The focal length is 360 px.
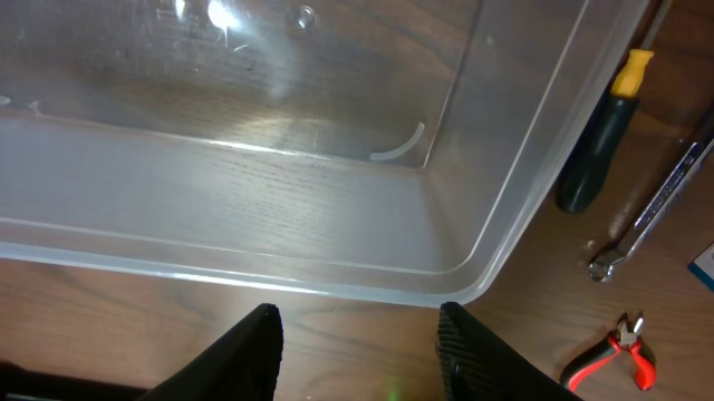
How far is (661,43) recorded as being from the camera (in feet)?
0.632

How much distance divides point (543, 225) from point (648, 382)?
22.6 centimetres

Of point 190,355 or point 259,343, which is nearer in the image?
point 259,343

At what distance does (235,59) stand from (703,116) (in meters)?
0.274

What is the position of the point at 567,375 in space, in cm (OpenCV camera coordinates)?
(20.5, 17.0, 34.3)

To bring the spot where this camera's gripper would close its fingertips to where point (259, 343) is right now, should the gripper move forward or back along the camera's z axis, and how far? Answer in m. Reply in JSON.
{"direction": "back", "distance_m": 0.019}

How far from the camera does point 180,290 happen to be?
0.969 ft

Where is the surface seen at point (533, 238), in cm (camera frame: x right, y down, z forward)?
(13.2, 2.9, 26.4)

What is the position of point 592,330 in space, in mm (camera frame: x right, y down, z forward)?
(212, 116, 317)

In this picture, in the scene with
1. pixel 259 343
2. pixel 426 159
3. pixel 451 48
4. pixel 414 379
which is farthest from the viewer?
pixel 414 379

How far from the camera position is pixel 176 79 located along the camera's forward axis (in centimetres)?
20.5

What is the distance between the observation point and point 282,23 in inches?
7.43

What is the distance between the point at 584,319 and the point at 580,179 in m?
0.159

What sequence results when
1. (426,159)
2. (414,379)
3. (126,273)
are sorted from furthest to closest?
(414,379), (126,273), (426,159)

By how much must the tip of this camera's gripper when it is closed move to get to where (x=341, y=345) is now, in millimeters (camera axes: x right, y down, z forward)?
(-11, 100, 237)

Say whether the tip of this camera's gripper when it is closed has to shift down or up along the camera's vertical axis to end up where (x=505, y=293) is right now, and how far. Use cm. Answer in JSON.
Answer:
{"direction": "down", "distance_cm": 4.2}

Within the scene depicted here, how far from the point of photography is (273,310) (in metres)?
0.090

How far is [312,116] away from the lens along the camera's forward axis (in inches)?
8.50

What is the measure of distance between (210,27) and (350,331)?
0.844ft

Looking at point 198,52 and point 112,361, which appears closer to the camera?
point 198,52

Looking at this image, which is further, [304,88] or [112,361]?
[112,361]

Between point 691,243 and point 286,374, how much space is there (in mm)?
359

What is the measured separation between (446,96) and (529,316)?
0.213 m

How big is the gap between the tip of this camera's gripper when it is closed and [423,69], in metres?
0.155

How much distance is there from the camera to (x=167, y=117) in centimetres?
21.7

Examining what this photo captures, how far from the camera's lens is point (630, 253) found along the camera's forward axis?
25.5 centimetres

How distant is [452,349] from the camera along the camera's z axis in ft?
0.269
